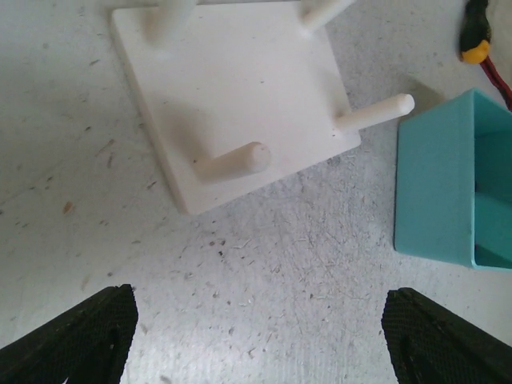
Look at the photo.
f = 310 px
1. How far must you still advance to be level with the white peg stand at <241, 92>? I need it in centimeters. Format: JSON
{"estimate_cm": 13.8}
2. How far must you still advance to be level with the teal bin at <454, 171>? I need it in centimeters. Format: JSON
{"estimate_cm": 16.1}
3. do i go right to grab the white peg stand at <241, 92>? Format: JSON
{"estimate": false}
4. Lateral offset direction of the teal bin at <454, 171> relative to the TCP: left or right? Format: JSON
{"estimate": "right"}
